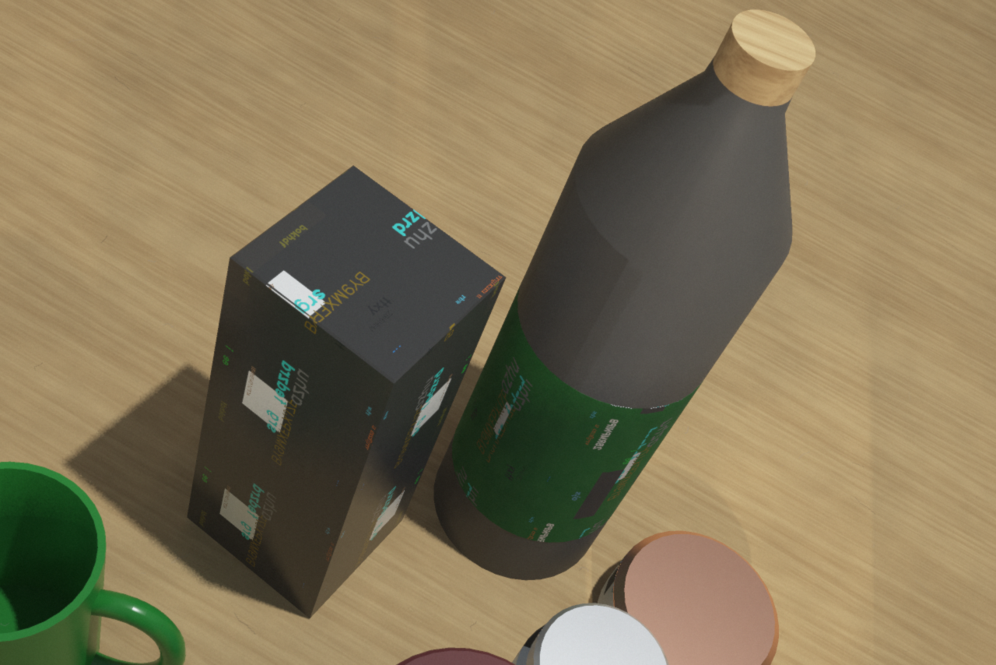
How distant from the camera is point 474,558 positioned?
2.066ft

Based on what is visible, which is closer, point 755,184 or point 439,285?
point 755,184

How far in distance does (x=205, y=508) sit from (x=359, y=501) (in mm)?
106

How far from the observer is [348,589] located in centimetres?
60.5

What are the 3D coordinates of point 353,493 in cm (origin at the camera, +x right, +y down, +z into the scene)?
(-5.7, 6.3, 50.3)

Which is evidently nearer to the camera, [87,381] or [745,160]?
[745,160]

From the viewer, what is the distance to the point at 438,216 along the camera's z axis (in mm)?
768

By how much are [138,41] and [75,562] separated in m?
0.383

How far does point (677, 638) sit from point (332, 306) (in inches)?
9.90

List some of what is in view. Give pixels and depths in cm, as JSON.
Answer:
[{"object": "box", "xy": [332, 382], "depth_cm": 46.7}]

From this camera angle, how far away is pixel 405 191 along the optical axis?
77.3cm

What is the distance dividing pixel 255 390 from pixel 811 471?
359 millimetres

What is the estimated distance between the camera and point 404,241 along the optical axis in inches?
19.10

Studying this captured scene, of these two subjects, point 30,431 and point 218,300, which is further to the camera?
point 218,300

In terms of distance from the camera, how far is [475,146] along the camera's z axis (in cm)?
81.4

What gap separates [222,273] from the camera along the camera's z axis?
0.699 metres

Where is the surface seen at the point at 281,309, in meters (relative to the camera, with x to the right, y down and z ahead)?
(-0.078, -0.008, 0.459)

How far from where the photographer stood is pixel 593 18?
3.054ft
